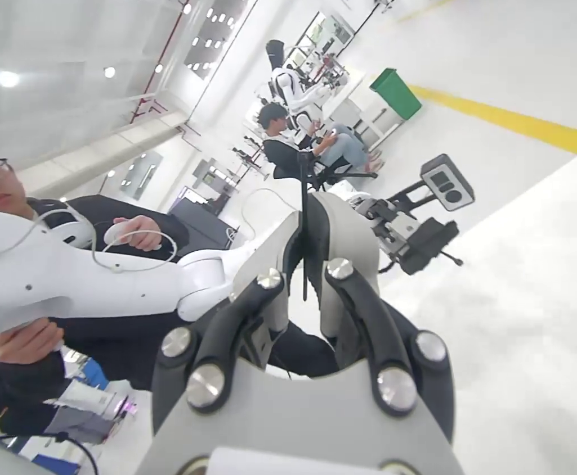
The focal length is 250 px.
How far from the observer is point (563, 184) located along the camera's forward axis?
14.35 inches

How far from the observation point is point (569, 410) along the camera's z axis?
0.265m

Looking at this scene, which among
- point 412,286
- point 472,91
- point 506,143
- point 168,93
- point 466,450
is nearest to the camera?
point 466,450

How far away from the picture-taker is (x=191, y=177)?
6.087m

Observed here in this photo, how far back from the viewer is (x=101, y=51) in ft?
13.344

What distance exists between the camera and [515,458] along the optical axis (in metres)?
0.285

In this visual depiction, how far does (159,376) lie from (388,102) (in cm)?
276.1

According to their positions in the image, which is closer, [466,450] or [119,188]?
[466,450]

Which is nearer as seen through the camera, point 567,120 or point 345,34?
point 567,120

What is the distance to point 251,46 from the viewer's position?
542.5 cm

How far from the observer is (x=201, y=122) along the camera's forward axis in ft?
20.372

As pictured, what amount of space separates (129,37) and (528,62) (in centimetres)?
578.6

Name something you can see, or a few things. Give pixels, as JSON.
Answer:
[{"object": "short black stub", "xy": [452, 258]}]

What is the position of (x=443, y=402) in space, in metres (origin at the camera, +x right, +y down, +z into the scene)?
(0.038, 0.040, 0.064)

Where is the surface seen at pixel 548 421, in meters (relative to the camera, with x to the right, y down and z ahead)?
(0.279, 0.194, 0.275)

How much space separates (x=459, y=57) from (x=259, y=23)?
16.369ft

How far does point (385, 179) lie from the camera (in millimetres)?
2048

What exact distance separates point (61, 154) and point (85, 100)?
3.583 feet
